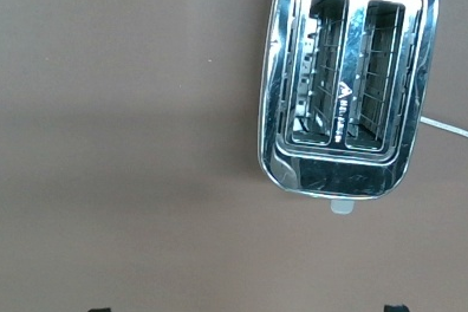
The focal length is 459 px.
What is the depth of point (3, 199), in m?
0.623
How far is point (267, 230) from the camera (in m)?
0.648
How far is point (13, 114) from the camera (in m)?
0.598
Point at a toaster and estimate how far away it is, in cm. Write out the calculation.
Position in the image: (353, 100)
Endpoints: (265, 54), (426, 78)
Size in the image = sqrt((426 - 265)^2 + (78 - 54)^2) = 163 px
Real size ≈ 15.4 cm
Depth = focal length * real size / size in the image = 459 * 15.4 / 163 = 43.4 cm
